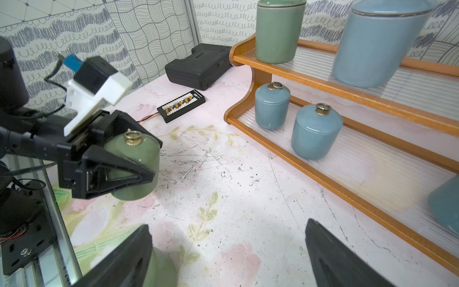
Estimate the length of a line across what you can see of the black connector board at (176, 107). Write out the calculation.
Actual size: about 14.1 cm
Edges: (161, 115), (202, 94)
Size in the image = sqrt((202 - 161)^2 + (115 - 94)^2) = 46 px
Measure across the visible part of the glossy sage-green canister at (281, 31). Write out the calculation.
Actual size: about 7.5 cm
Edges: (256, 30), (299, 32)
Size in the image = sqrt((299 - 256)^2 + (32 - 30)^2) = 43 px
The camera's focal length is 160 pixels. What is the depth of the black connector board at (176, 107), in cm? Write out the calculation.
Depth = focal length * actual size / size in the image = 160 * 14.1 / 46 = 49.0 cm
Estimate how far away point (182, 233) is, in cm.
27.9
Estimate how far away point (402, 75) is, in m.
0.236
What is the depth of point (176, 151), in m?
0.406
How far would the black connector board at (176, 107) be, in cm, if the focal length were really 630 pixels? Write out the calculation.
Depth = focal length * actual size / size in the image = 630 * 14.1 / 46 = 193.1 cm
